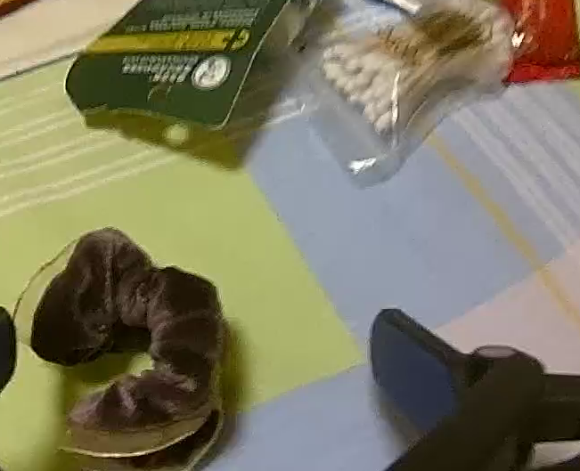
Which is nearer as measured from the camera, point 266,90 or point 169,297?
point 169,297

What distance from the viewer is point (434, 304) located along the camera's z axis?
0.215 meters

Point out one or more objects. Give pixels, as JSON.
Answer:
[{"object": "purple scrunchie", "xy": [136, 345]}]

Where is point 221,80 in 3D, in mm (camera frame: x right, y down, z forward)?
(-23, -53, 224)

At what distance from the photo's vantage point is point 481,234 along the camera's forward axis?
230mm

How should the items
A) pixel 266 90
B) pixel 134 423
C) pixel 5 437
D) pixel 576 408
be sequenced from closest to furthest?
pixel 576 408 → pixel 134 423 → pixel 5 437 → pixel 266 90

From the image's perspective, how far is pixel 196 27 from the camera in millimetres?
249

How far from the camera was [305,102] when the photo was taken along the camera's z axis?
10.27 inches

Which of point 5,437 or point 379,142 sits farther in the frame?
point 379,142

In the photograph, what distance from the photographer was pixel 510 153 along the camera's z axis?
0.825 feet

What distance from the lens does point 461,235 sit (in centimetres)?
23.0

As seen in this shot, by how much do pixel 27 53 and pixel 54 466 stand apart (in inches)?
7.23

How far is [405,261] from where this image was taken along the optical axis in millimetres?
224

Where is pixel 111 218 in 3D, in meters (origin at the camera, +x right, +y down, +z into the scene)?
(-0.062, -0.006, 0.229)

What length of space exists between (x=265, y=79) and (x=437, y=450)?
0.212m

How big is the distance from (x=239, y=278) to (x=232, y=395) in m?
0.041

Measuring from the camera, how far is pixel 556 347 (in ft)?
0.679

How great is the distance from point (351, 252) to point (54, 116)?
0.130m
